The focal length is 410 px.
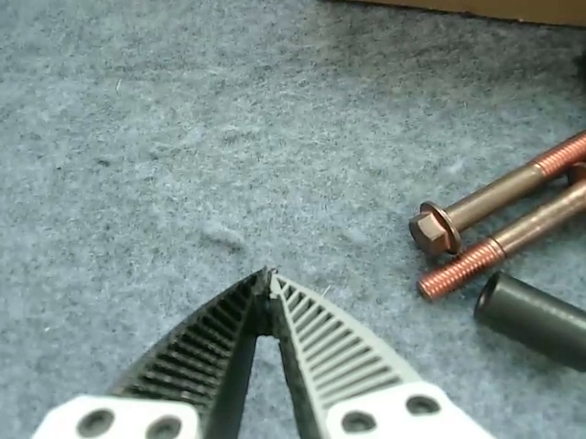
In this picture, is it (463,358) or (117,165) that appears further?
(117,165)

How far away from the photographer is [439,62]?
0.556 feet

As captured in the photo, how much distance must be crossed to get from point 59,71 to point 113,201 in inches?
3.27

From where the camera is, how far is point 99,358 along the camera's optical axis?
156 millimetres

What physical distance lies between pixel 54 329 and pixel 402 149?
15.5 centimetres

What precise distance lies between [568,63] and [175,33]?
0.170 metres

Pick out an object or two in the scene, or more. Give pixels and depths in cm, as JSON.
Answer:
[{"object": "sleeve", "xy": [530, 316], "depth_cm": 12.4}]

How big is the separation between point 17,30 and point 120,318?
0.571ft

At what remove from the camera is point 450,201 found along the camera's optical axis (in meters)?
0.153

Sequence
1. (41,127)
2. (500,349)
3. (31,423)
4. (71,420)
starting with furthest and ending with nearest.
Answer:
(41,127) > (31,423) > (500,349) > (71,420)

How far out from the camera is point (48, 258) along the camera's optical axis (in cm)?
17.5

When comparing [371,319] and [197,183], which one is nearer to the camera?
[371,319]

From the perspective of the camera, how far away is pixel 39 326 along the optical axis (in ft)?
0.546

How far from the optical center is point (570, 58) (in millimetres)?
160

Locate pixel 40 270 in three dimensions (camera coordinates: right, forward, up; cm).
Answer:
(-10.5, 17.4, -2.1)

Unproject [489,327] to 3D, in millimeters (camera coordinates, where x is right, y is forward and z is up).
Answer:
(63, 132, -34)

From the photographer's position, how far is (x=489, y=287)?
0.131 m

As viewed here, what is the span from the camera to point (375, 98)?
17.0 cm
